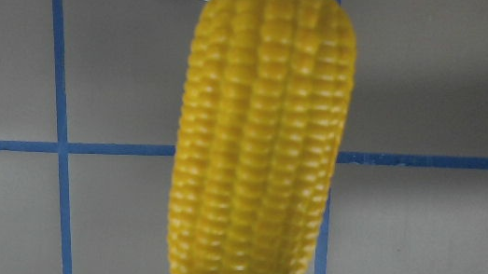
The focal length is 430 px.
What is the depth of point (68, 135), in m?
0.401
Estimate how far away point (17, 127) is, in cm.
40.8
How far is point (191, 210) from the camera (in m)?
0.131
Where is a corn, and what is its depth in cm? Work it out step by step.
Pixel: (270, 82)
Edge pixels: (173, 167), (328, 190)
Apparent size = sqrt((328 - 173)^2 + (190 - 167)^2) = 157 px
Physical size: about 4.7 cm
Distance = focal length * physical size / apparent size = 430 * 4.7 / 157 = 12.9 cm
